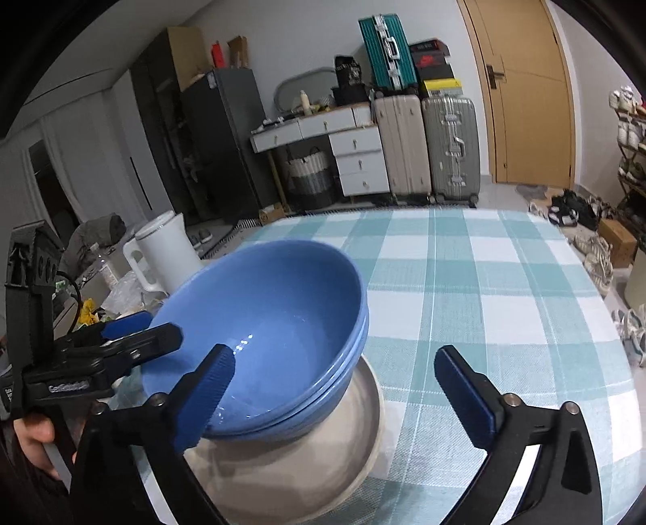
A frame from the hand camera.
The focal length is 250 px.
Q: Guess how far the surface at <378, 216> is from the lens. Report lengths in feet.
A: 2.0
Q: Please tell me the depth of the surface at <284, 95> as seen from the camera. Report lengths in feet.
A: 7.0
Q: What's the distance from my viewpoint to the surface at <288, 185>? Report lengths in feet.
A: 8.2
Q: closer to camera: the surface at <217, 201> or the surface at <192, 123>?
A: surface at <192, 123>
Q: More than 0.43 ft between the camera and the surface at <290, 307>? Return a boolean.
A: True
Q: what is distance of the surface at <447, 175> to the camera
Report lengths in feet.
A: 5.9
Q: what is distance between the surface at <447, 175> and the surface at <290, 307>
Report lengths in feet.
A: 6.7
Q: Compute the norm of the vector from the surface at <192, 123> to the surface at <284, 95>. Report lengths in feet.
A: 3.6
